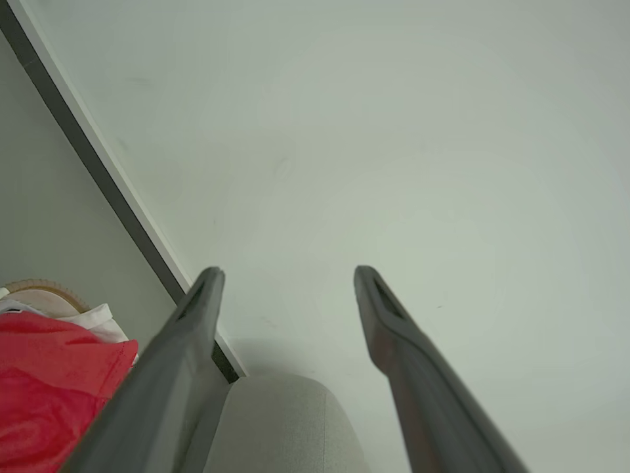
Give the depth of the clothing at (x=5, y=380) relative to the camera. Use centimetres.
around 28 cm

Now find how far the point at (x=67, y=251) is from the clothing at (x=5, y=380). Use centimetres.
around 29 cm

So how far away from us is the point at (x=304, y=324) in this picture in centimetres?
around 77 cm

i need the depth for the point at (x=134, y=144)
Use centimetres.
around 58 cm

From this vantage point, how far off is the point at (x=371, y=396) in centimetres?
around 89 cm

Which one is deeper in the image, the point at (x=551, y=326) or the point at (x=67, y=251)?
the point at (x=551, y=326)

